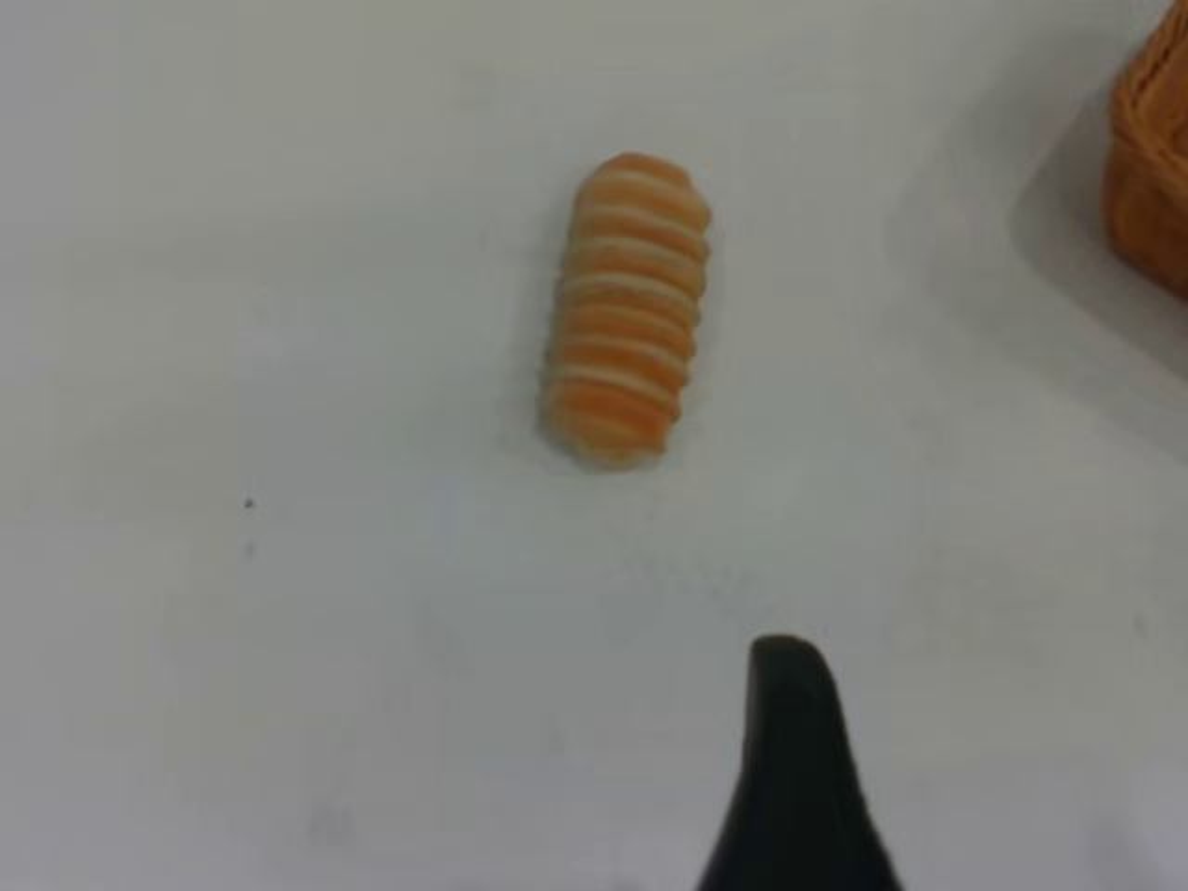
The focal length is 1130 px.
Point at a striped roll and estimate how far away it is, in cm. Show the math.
Position in the image: (633, 273)
Edges: (559, 299), (696, 321)
Apparent size = √((696 − 559)² + (321 − 299)²) = 139 px
Actual size ≈ 6.0 cm
Depth = focal length × actual size / apparent size = 1130 × 6.0 / 139 = 48.8 cm
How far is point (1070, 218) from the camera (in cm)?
56.4
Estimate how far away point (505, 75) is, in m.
0.567
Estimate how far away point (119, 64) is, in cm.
54.9
